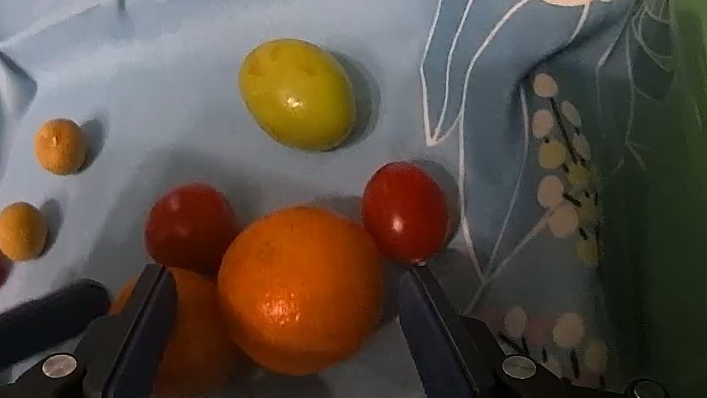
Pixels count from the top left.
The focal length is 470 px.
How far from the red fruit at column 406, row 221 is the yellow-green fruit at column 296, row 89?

The distance of the yellow-green fruit at column 296, row 89 from the red fruit at column 406, row 221 is about 5.5 centimetres.

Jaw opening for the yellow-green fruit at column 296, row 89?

The physical width of the yellow-green fruit at column 296, row 89 comes out to 3.9 centimetres.

